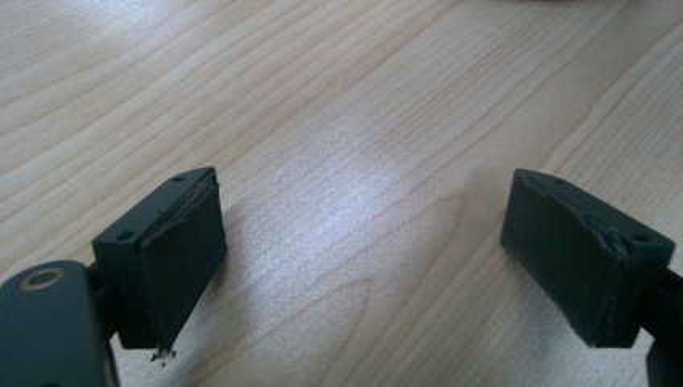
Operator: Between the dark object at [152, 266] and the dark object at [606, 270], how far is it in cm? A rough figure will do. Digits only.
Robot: 9
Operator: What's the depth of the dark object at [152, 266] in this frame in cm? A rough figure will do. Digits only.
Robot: 7
